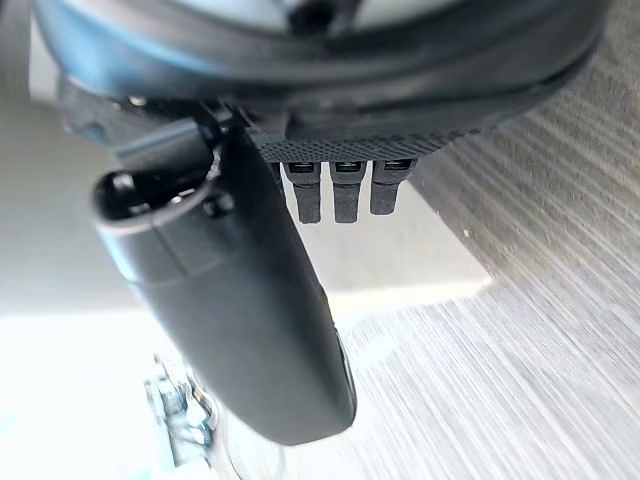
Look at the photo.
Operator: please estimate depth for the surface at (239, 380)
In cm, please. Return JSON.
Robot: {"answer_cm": 7.4}
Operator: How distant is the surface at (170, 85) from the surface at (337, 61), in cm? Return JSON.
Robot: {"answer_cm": 2.6}
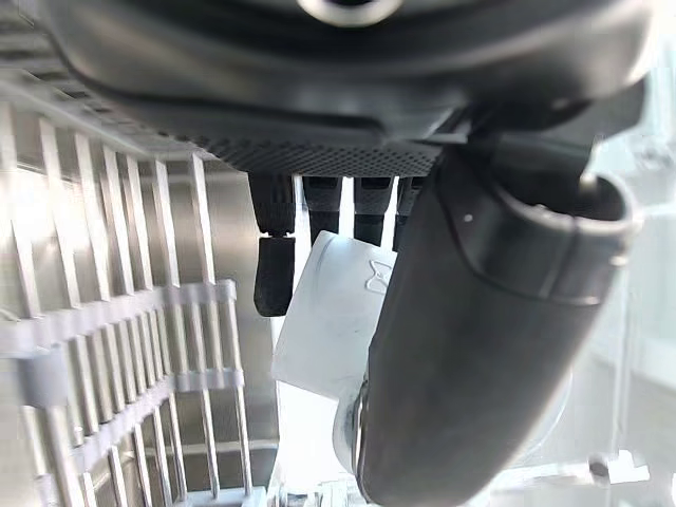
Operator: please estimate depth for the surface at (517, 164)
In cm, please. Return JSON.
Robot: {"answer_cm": 4.8}
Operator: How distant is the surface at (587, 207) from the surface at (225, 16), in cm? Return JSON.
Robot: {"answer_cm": 5.7}
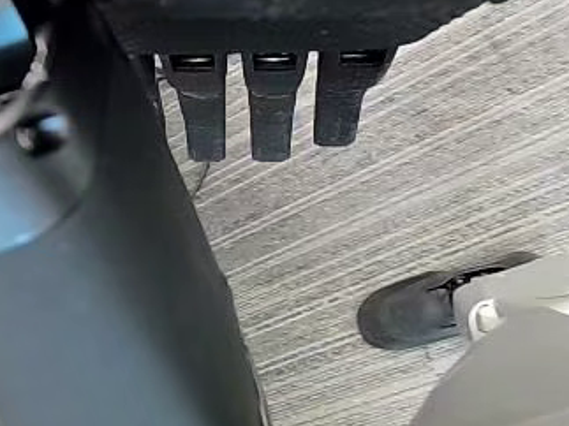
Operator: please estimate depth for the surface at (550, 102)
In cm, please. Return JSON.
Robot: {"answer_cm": 56.0}
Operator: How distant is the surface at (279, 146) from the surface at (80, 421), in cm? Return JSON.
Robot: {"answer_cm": 12.4}
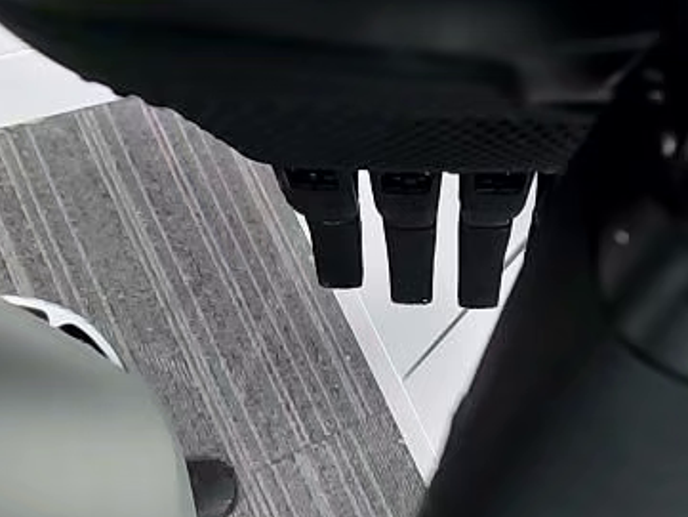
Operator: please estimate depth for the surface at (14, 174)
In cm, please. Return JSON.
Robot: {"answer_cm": 71.0}
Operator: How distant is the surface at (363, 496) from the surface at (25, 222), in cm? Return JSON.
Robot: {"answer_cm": 46.7}
